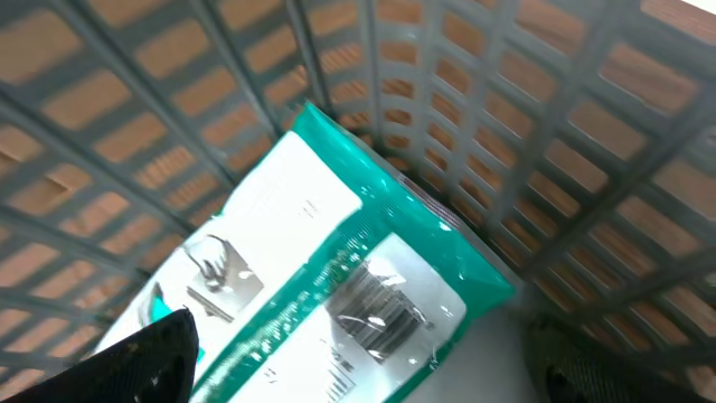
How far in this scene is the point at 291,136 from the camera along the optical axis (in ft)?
0.741

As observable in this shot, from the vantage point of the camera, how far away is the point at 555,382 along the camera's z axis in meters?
0.083

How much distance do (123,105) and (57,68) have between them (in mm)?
26

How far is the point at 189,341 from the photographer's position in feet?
0.300

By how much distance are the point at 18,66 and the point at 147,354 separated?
119mm

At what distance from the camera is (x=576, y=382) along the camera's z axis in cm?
7.4

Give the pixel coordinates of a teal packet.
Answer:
[337, 269]

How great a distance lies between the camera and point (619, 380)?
0.063 metres

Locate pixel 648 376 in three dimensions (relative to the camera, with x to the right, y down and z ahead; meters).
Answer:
(0.049, 0.030, 0.062)

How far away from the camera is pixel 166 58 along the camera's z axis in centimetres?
15.4

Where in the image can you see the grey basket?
(537, 124)

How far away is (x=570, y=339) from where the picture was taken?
7.6 cm

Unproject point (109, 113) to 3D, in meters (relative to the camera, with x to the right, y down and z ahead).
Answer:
(-0.109, -0.038, 0.154)

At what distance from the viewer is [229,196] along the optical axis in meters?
0.234

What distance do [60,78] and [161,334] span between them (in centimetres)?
11.5

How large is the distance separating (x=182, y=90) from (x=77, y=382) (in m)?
0.142
